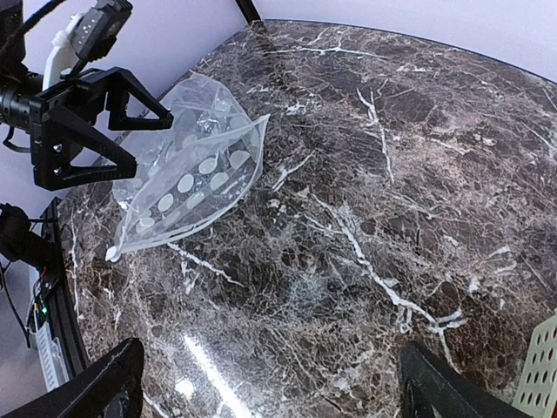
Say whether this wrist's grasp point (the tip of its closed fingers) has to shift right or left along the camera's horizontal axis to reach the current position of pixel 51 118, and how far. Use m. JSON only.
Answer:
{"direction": "left", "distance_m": 0.147}

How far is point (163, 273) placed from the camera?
0.348 m

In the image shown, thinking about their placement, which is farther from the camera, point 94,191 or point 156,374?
point 94,191

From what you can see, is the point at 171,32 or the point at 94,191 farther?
the point at 171,32

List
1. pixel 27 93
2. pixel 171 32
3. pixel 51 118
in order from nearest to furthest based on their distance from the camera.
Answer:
pixel 51 118
pixel 27 93
pixel 171 32

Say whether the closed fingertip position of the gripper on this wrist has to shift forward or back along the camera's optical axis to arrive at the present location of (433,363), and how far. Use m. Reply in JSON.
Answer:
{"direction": "back", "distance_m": 0.021}

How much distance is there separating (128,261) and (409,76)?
474mm

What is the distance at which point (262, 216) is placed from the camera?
333mm

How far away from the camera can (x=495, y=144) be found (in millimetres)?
256

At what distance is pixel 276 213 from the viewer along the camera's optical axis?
0.327 metres

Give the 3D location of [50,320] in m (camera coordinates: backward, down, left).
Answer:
(-0.397, 0.192, 0.384)

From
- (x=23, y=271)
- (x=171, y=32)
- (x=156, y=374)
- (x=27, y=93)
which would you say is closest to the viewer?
(x=27, y=93)

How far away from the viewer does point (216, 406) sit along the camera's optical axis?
0.237 metres

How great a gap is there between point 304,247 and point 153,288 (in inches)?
7.63

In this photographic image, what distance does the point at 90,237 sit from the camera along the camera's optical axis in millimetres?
461

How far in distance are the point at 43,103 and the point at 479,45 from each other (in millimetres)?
553

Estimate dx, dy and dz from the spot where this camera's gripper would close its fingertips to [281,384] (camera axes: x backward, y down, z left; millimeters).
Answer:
(-135, 99, -9)

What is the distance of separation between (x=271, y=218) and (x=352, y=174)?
0.099 meters

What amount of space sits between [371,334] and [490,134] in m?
0.252

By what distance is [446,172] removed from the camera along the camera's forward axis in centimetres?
26.8

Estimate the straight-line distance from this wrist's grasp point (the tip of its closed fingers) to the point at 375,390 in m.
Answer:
0.161

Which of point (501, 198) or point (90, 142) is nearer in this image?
point (90, 142)

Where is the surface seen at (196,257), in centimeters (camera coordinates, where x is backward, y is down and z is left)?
(-34.0, 5.6, 8.7)

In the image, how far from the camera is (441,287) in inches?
8.57

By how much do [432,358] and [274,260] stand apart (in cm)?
22.6

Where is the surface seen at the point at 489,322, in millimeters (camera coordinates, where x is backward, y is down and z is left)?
(-184, 91, -177)

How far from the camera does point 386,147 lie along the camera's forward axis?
313 mm
